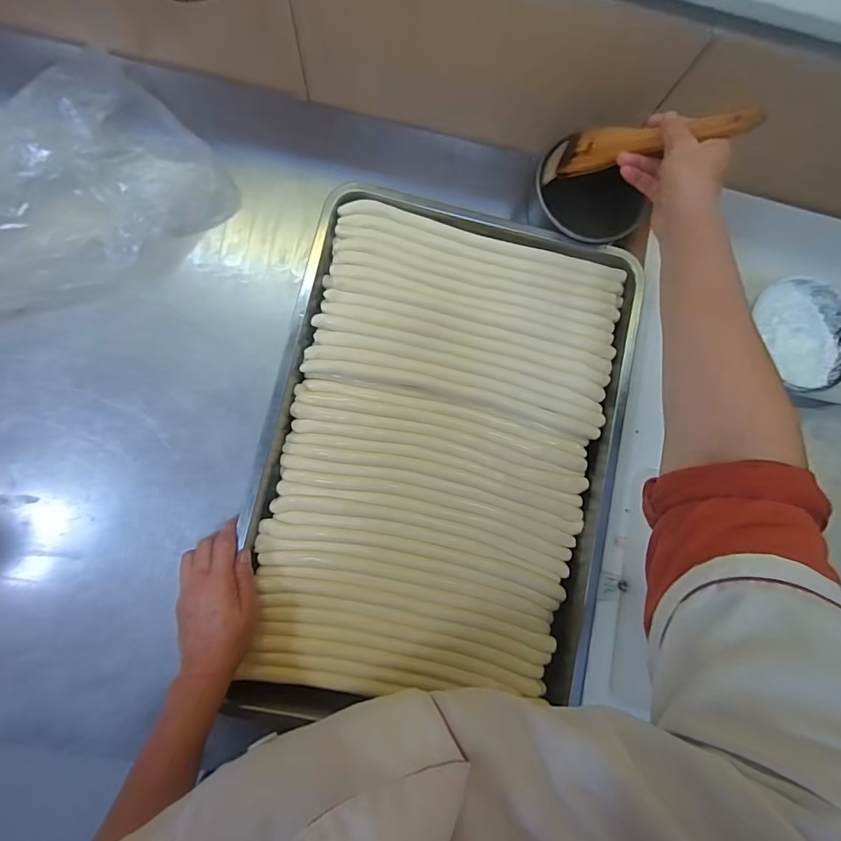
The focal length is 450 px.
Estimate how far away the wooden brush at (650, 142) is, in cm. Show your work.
Edges: (551, 161), (763, 113)
Actual size across the line of sight ≈ 21.6 cm
Apparent size = √((763 - 551)² + (161 - 113)²) = 217 px
Depth = focal length × actual size / apparent size = 450 × 21.6 / 217 = 44.8 cm
